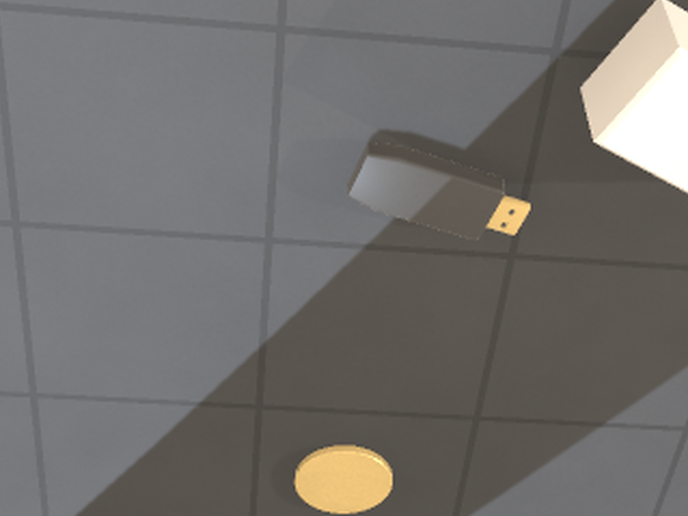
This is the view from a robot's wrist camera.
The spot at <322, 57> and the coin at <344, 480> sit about 0.120 metres from each other.
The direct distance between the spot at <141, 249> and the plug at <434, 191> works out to 0.063 metres.
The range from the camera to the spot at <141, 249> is 0.260 metres.
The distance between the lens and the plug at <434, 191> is 0.242 metres.
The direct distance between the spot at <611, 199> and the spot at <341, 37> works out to 0.067 metres.
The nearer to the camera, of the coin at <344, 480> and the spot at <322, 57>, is the spot at <322, 57>.
